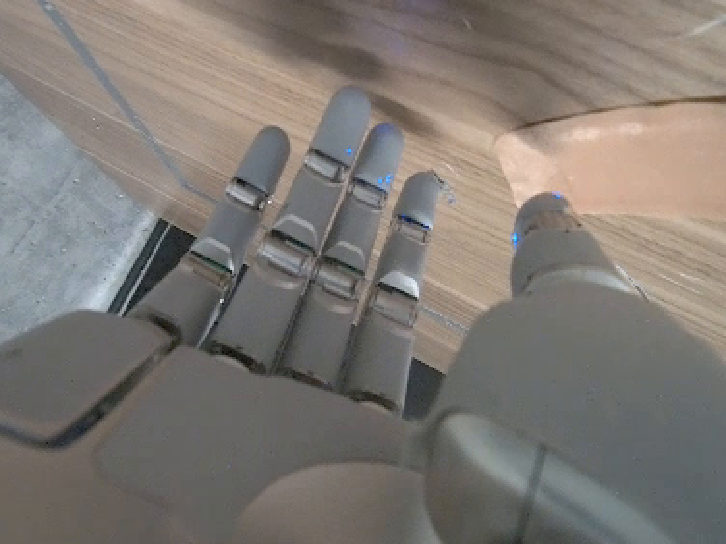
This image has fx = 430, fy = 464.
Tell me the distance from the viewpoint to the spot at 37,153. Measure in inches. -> 20.0
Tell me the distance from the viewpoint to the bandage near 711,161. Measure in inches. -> 5.5
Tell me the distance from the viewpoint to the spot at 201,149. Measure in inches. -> 13.4
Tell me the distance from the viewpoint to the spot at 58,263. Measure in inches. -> 23.8
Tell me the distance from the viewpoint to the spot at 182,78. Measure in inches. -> 10.0
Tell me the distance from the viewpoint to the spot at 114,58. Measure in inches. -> 10.8
